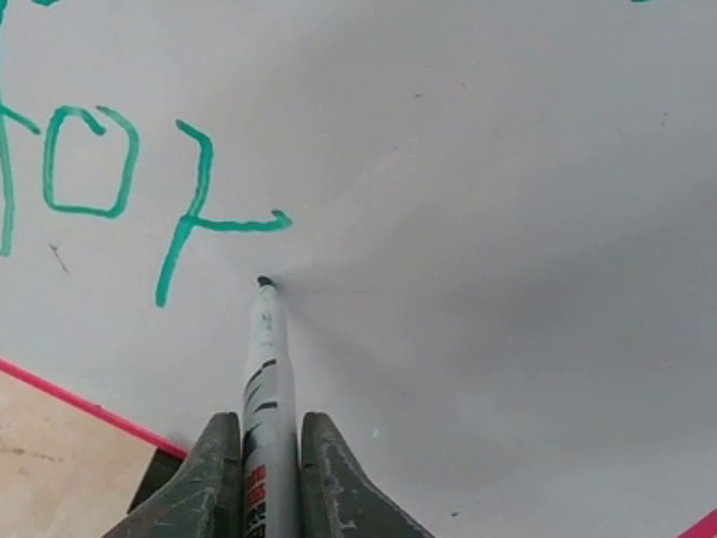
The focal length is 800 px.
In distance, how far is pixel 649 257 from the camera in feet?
0.497

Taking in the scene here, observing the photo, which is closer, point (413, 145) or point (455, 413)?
point (413, 145)

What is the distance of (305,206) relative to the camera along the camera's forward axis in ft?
0.566

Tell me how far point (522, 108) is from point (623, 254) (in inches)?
1.36

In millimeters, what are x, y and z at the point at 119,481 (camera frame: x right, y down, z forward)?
(-90, 79, 289)

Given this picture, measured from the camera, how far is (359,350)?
19.3cm

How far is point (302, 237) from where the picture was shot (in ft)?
0.584

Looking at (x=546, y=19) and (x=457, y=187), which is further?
(x=457, y=187)

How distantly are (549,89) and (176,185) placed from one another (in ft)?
0.282

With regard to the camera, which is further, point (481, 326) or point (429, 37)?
point (481, 326)

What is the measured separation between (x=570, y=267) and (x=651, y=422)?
4.3cm

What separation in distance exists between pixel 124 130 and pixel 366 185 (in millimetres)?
57

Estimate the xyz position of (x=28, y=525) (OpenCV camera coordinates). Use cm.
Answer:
(-12.5, 9.7, 28.9)

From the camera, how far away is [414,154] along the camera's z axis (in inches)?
6.12

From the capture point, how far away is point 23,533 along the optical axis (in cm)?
28.9

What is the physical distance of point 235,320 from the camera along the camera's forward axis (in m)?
0.204

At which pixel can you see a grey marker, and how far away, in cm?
(263, 407), 13.9 cm

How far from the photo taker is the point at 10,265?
22.2 cm
